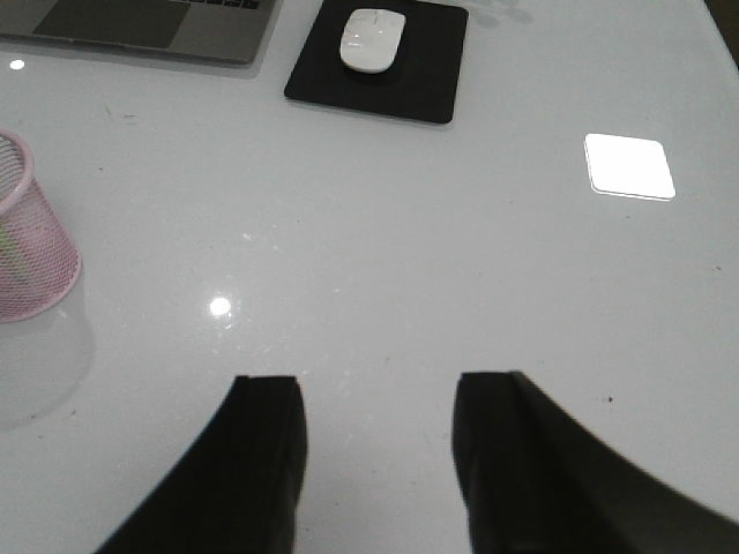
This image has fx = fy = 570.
real distance the spot at <402, 43> to the spot at <532, 255>: 29 cm
camera depth of the spot at <684, 388>: 39 cm
the spot at <271, 476> range from camera: 8 cm
3D dist the spot at <579, 442> to the spot at <356, 203>: 40 cm
the spot at <271, 476> distance from the spot at <684, 388>: 39 cm
